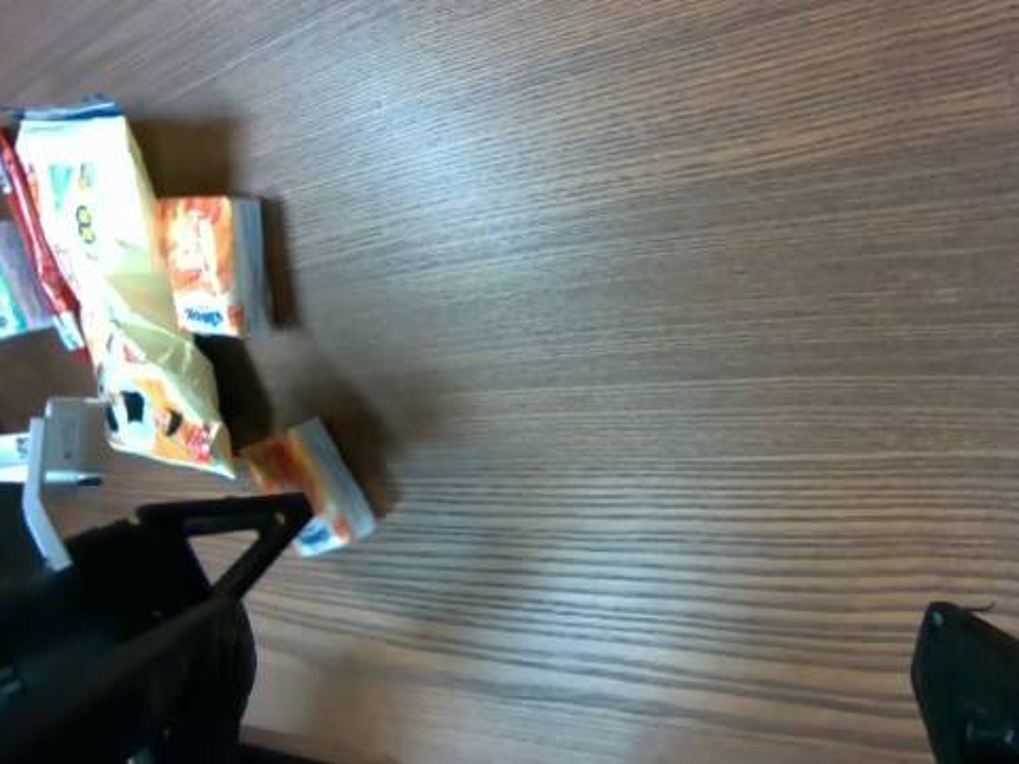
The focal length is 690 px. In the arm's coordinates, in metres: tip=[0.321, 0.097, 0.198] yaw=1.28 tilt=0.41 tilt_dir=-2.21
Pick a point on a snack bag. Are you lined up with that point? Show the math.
Snack bag: at (77, 151)
Spot straight below the gripper: (779, 330)
Gap right in the image ≈ -0.345 m
Gap up in the image ≈ 0.071 m
Image right, in the arm's axes = (cos(yaw), sin(yaw)) = (cos(1.28), sin(1.28)) = (0.287, 0.958)
Image up, in the arm's axes = (-sin(yaw), cos(yaw)) = (-0.958, 0.287)
Move = gap right × image right + gap up × image up = -0.345 × (0.287, 0.958) + 0.071 × (-0.958, 0.287) = (-0.167, -0.310) m
Target = tip + move = (0.321, 0.097) + (-0.167, -0.310) = (0.154, -0.213) m
Distance to move = √((-0.167)² + (-0.310)²) = 0.352 m
Lined up (within 0.02 m)? 0.352 ≥ 0.02, so no
